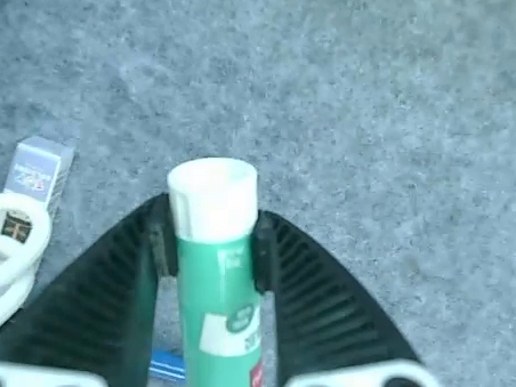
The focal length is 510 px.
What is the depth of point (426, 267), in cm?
20.6
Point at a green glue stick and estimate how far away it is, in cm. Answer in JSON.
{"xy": [214, 280], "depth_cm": 11.9}
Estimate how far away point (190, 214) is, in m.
0.115
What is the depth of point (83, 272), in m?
0.100
